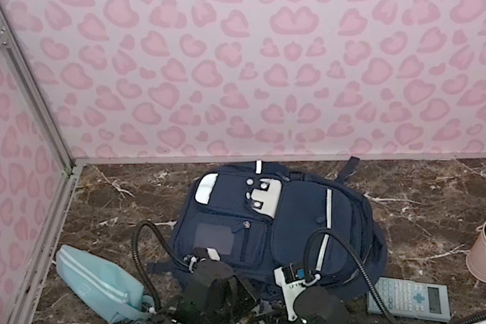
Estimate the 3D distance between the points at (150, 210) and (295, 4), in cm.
56.9
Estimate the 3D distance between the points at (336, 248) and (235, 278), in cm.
25.5
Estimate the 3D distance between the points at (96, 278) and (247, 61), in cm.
56.8
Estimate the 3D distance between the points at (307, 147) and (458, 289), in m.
0.515
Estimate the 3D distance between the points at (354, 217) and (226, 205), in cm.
28.1
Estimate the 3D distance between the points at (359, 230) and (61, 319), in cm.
64.2
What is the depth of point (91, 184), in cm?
118.8
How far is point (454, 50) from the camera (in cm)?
103.4
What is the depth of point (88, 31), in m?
0.997
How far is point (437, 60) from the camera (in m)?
1.057
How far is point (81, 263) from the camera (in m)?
0.967
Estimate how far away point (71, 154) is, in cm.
125.7
